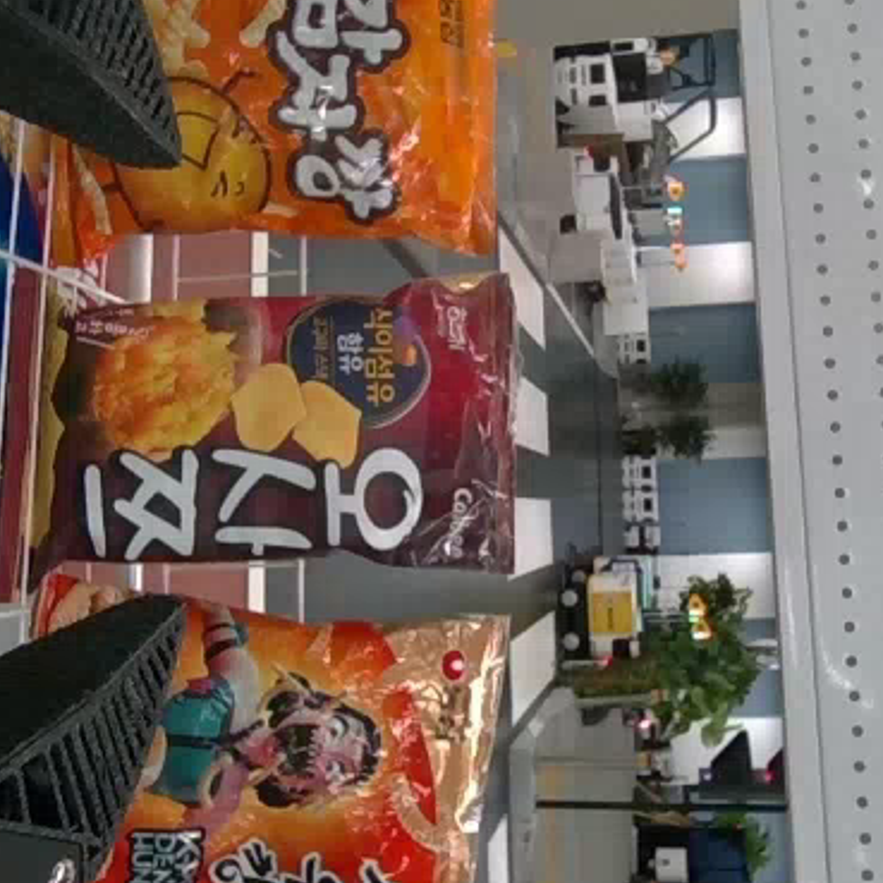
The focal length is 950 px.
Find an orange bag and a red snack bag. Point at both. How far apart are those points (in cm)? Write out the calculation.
Orange bag: pixel (331, 70), depth ~ 46.9 cm
Red snack bag: pixel (218, 429), depth ~ 43.1 cm
Gap across the image ~ 18.2 cm
Depth gap = 46.9 - 43.1 = 3.8 cm
Straight-line distance = sqrt(gap across the image**2 + depth gap**2) = sqrt(18.2**2 + 3.8**2) = 18.6 cm
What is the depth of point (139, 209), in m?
0.47
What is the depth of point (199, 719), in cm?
42.2
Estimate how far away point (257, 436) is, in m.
0.44
